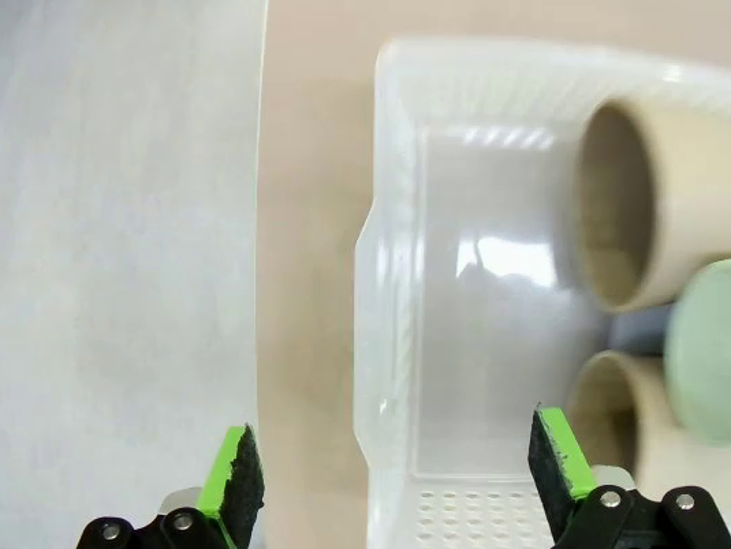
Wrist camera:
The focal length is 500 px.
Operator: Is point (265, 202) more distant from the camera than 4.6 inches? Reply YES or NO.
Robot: YES.
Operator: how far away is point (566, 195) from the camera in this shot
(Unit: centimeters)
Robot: ~22.6 centimeters.
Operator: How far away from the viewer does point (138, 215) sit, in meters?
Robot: ~1.141 meters.
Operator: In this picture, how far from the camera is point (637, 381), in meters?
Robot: ~0.168 meters.
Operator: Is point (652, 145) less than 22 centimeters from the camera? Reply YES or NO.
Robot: YES.
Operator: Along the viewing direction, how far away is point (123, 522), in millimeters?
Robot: ~94 millimeters.
